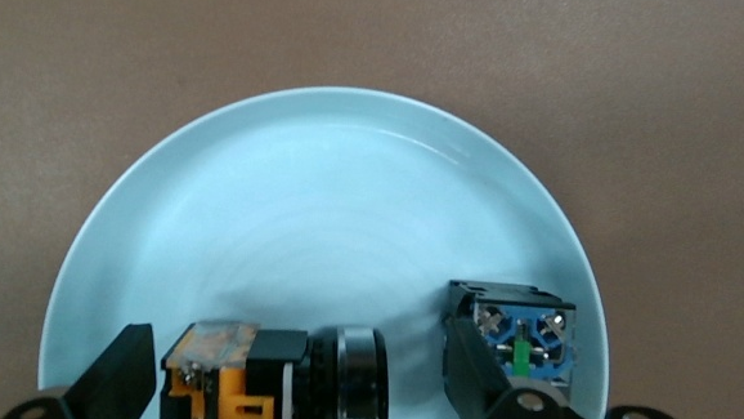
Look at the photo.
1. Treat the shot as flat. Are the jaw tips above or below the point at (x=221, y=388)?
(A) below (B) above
(B) above
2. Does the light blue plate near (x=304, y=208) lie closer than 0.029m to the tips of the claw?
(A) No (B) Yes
(A) No
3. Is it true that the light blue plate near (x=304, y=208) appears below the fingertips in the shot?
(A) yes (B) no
(B) no
